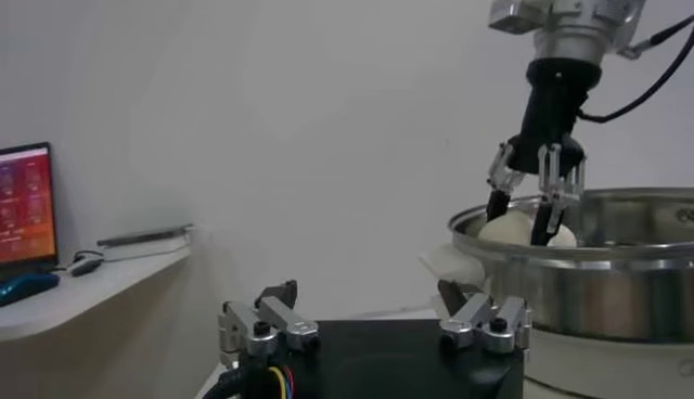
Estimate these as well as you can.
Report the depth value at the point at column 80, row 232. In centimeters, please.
71.7 centimeters

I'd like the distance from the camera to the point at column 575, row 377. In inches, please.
11.5 inches

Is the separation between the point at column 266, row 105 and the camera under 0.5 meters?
No

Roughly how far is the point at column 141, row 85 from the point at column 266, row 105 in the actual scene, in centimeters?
24.5 centimeters

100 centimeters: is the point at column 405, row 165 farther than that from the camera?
No

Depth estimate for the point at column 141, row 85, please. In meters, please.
0.678 meters

